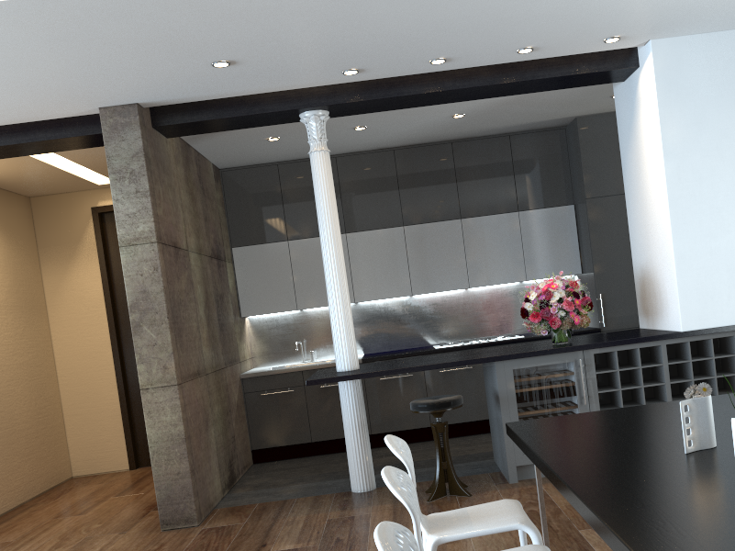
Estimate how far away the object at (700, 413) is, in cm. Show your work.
Opposite edges: (694, 384), (700, 450)
True span ≈ 23.7 cm
Span in pixels = √((700 - 694)² + (450 - 384)²) = 66 px
Focal length ≈ 810 px
Distance from the camera = focal length × true span / span in pixels = 810 × 23.7 / 66 = 290.9 cm
